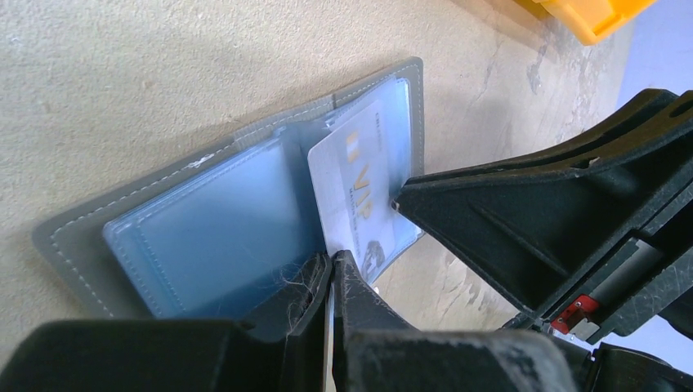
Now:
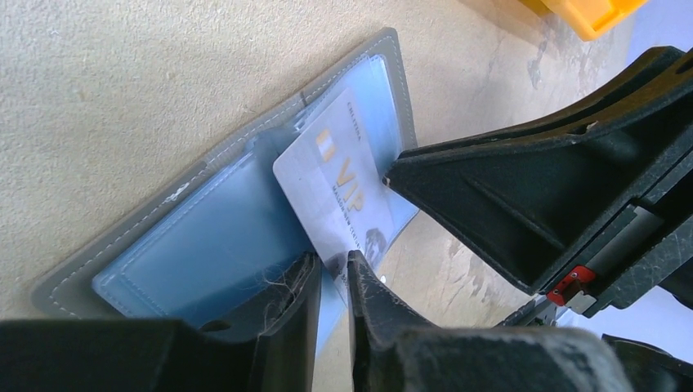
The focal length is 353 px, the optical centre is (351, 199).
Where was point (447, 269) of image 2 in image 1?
[443, 279]
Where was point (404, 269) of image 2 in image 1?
[398, 280]
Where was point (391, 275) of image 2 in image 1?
[386, 286]
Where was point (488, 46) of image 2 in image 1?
[486, 50]
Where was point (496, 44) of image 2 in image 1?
[495, 48]
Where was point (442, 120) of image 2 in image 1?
[438, 127]
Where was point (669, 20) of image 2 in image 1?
[670, 23]
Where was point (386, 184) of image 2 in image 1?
moved
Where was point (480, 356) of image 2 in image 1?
on the gripper
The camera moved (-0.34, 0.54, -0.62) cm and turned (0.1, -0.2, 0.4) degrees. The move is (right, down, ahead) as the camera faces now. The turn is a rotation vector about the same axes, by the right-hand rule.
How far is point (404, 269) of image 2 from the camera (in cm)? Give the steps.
In image 1: (398, 280)
Lens distortion: small
Corrected for the turn = (398, 280) rotated by (-0.1, 0.2, -0.4) degrees = (400, 280)
Shift in y = 280 − 269 = 11 px
Pixels from centre = 280 − 199 = 81 px
Depth = (focal length × move down − pixels from centre × move ahead) / shift = (353 × 0.54 − 81 × (-0.62)) / 11 = (190.62 − (-50.22)) / 11 = 240.84 / 11 = 21.9 cm
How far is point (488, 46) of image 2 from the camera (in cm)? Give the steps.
In image 1: (486, 50)
Lens distortion: small
Corrected for the turn = (486, 50) rotated by (-0.1, 0.2, -0.4) degrees = (486, 50)
Shift in y = 50 − 46 = 4 px, too small to triangulate
Depth ≈ 23.5 cm
